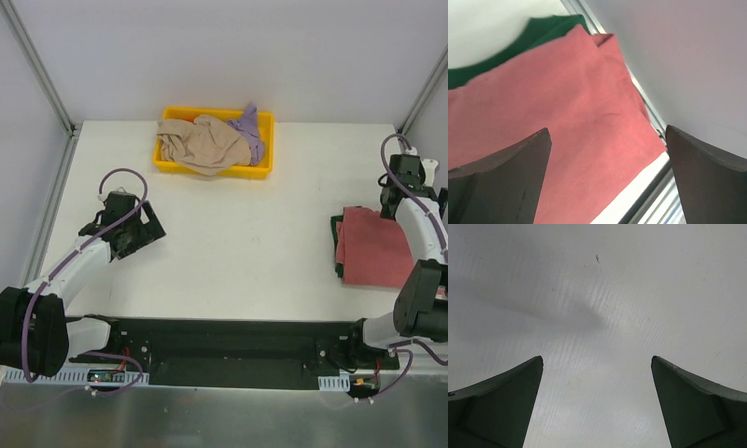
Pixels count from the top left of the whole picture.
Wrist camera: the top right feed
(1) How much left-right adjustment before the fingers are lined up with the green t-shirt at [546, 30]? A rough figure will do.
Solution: Left: 0.08 m.
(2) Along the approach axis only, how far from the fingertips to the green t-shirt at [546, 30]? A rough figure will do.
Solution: ~0.16 m.
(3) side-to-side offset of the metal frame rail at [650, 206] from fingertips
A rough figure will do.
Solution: Right: 0.08 m.
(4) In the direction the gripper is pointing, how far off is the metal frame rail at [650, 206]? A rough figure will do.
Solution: ~0.01 m.
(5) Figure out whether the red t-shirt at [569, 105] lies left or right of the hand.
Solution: Left.
